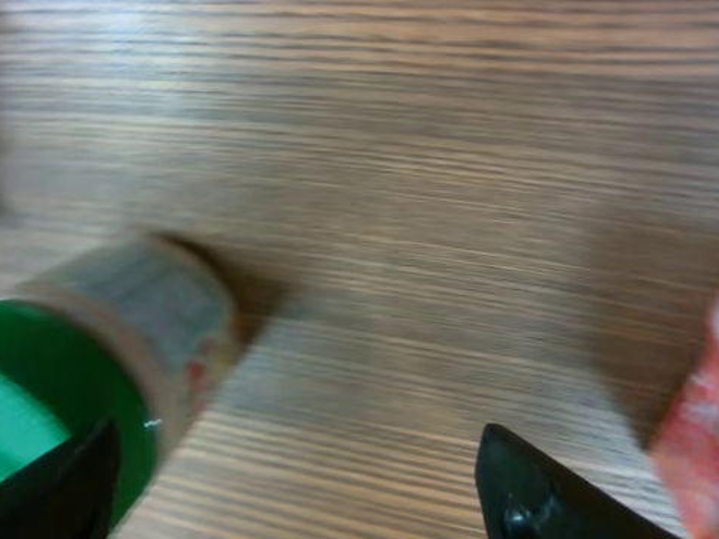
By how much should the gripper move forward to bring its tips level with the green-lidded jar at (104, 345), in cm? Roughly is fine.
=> 2 cm
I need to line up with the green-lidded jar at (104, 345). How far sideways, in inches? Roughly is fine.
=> left 2 in
